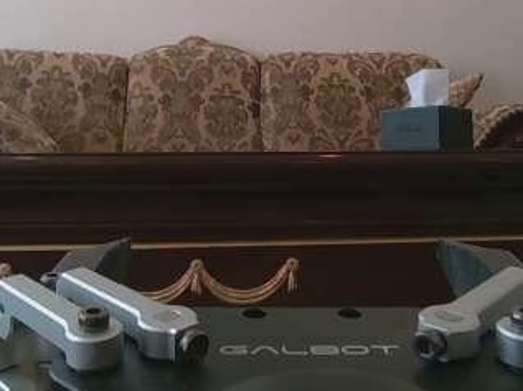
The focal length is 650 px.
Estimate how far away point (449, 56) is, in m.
2.92
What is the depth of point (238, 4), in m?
2.90
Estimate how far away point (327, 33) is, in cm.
290.5
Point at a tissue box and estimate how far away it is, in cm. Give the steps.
Position in the image: (439, 127)
Endpoints: (381, 129), (472, 127)
Apparent size = sqrt((472 - 381)**2 + (129 - 127)**2) = 91 px
True size ~ 15.7 cm
Distance from the camera = focal length * true size / apparent size = 650 * 15.7 / 91 = 112.1 cm
